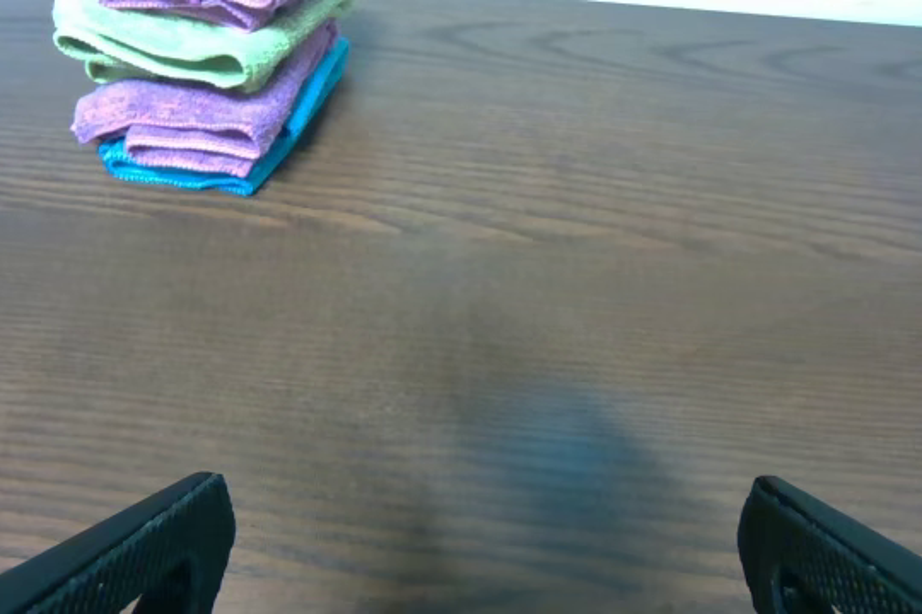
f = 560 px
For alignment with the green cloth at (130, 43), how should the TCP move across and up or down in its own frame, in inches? 7.1 inches to the left, 2.8 inches up
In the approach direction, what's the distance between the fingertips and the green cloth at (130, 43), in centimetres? about 24.0 centimetres
